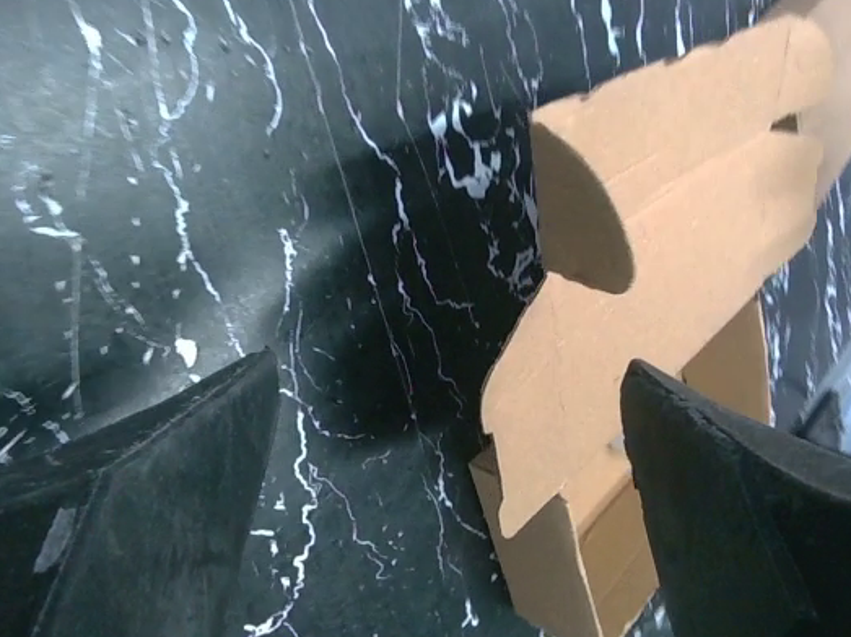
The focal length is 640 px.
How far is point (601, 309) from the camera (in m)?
0.222
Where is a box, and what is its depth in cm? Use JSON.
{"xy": [677, 182], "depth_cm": 23.9}
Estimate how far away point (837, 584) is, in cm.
6.6
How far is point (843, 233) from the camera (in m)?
0.600
